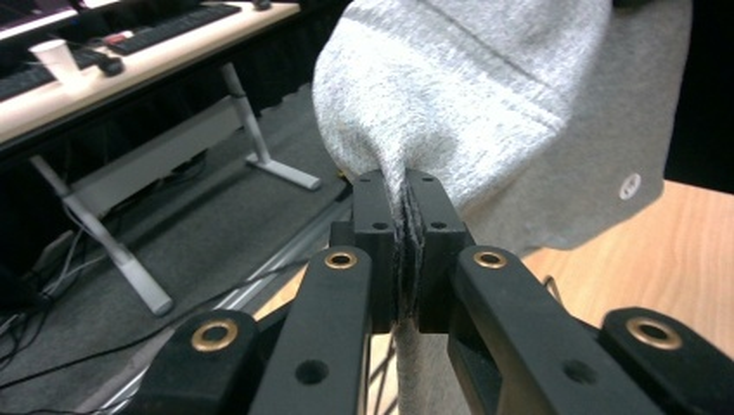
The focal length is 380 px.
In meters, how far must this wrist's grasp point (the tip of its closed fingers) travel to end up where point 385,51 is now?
0.078

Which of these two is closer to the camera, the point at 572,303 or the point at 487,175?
the point at 487,175

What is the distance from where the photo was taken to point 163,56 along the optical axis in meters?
1.029

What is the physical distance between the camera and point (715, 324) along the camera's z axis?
1.150ft

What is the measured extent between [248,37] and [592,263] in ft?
3.422

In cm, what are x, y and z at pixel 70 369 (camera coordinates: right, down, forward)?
(-96.2, 52.3, 120.7)

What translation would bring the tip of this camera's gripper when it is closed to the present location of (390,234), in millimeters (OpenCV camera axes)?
(-5, 4, -27)

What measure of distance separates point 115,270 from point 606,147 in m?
1.775

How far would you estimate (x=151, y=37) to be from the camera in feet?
3.869

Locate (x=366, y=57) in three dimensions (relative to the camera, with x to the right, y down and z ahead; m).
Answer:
(0.000, -0.060, 0.151)

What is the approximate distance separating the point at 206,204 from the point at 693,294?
5.775 feet

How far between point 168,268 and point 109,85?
803mm

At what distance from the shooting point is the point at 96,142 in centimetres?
156.2

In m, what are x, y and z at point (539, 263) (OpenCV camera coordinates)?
(0.200, 0.065, 0.435)

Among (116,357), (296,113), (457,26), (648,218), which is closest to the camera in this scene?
(457,26)

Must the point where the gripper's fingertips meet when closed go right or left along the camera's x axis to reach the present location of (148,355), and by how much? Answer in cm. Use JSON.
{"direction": "left", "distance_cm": 71.5}

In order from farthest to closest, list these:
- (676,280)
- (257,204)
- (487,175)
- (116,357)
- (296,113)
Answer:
(296,113) > (257,204) > (116,357) > (676,280) > (487,175)

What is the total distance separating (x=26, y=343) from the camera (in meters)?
1.306

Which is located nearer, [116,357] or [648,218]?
[648,218]

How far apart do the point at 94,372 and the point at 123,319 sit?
0.191 metres

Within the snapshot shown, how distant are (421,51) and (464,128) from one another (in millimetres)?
40

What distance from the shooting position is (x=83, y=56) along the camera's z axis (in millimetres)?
1101

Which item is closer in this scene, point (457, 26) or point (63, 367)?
point (457, 26)

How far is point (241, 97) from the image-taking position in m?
1.663

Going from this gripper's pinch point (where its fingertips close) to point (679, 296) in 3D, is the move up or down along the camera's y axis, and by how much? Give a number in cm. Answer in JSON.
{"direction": "down", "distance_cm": 8.8}

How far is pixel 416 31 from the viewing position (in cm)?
15.8

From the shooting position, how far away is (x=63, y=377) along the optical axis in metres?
1.185
